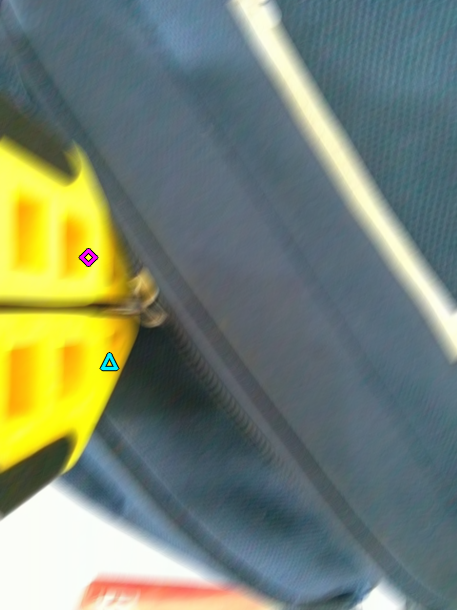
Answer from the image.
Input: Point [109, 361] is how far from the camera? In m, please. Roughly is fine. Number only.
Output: 0.08
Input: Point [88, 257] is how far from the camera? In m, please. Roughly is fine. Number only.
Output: 0.07
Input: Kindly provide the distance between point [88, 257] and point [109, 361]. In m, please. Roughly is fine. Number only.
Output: 0.02
